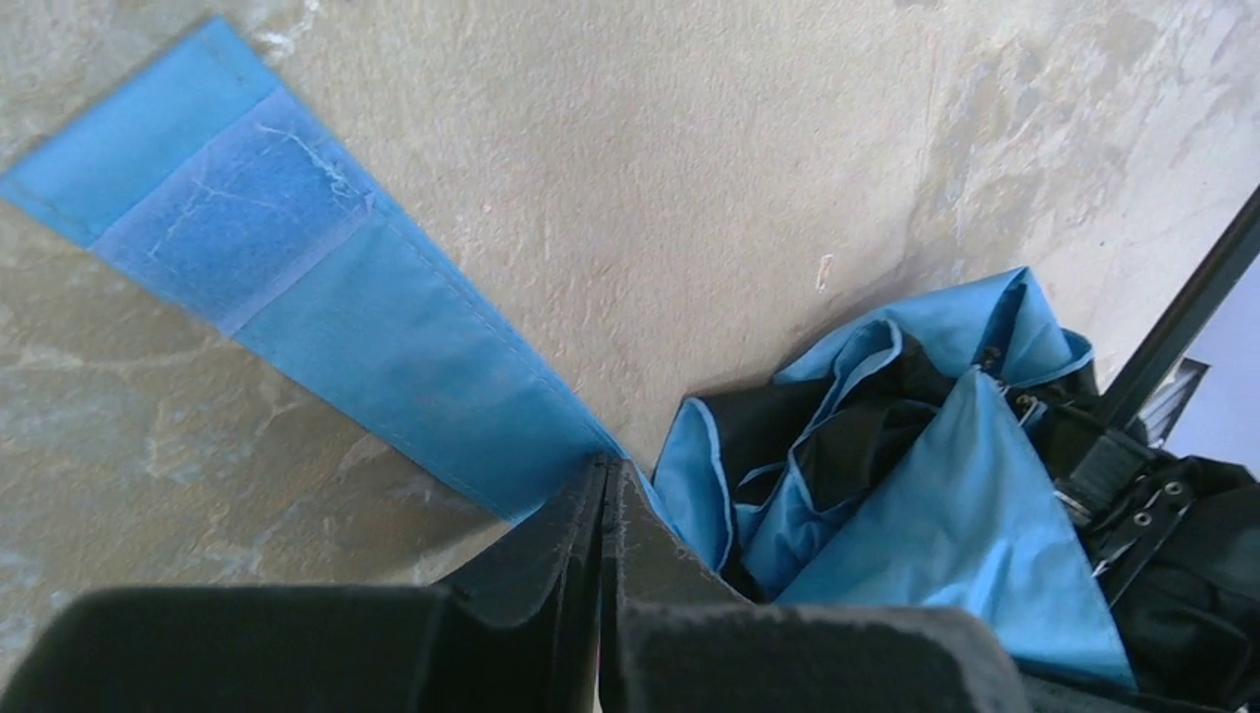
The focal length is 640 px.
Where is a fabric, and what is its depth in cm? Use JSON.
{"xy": [198, 181], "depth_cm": 8.0}
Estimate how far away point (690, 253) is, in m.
0.135
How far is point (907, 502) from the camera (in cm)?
14.7
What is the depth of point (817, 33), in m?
0.126
